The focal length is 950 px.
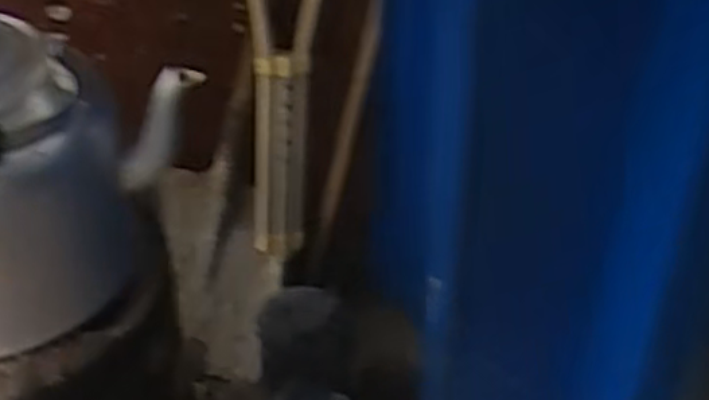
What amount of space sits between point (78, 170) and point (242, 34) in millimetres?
681

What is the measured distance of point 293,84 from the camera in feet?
4.118

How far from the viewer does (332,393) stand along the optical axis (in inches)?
44.98

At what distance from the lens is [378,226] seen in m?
1.471

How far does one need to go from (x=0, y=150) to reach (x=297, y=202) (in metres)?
0.697

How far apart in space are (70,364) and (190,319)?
59.7cm

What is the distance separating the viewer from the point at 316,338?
45.77 inches

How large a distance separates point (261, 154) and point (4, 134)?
65.8 cm

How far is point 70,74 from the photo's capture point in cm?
79.0

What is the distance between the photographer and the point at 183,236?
1499 millimetres

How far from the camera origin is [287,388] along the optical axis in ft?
3.612

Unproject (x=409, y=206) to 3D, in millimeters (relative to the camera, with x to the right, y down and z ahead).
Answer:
(83, 12, 1479)

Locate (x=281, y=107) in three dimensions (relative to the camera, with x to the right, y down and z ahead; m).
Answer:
(-0.099, -0.123, 1.286)

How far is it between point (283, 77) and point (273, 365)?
1.225ft

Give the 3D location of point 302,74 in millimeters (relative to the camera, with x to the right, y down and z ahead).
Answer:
(-69, -159, 1236)

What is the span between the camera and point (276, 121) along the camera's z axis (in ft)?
4.316

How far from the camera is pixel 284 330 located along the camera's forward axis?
115.9cm
